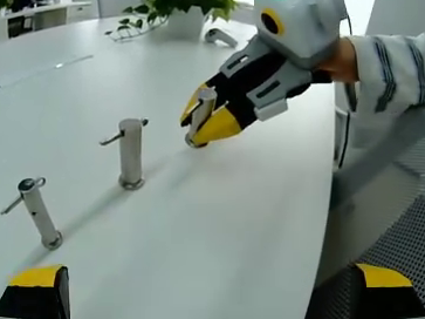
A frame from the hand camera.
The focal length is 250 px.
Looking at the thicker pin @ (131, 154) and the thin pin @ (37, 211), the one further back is the thicker pin.
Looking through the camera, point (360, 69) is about 21 cm away.
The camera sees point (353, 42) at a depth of 21 cm.
